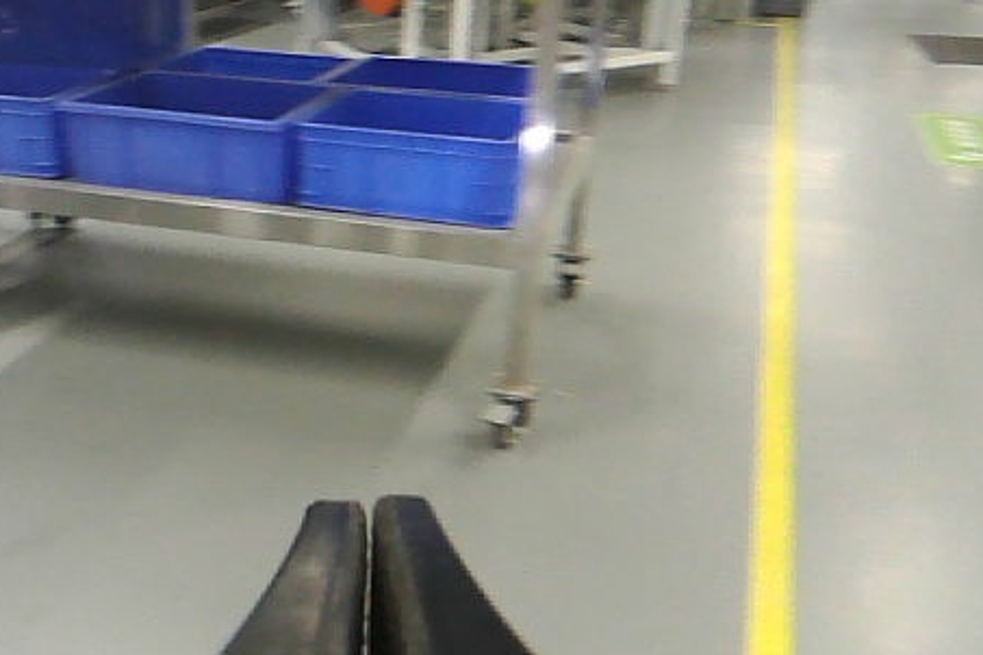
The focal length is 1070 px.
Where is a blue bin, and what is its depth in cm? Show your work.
Location: (402, 155)
Opposite edges: (300, 146), (519, 166)
Span in the image = √((519 − 300)² + (166 − 146)²) = 220 px
Real span ≈ 40.7 cm
Depth = focal length × real span ÷ span in the image = 1070 × 40.7 ÷ 220 = 197.9 cm
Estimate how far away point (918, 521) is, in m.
1.778
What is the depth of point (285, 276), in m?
2.724
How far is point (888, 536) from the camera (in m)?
1.738
